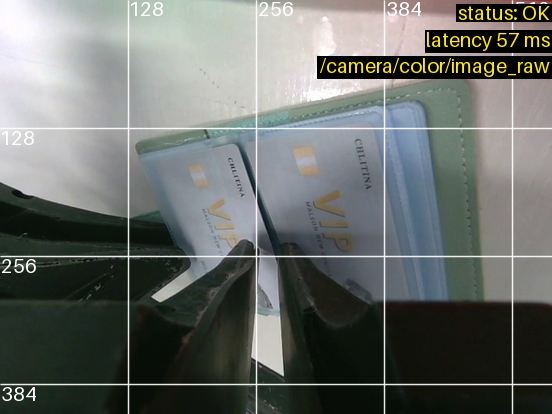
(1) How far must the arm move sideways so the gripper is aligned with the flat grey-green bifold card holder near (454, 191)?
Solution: right 62 mm
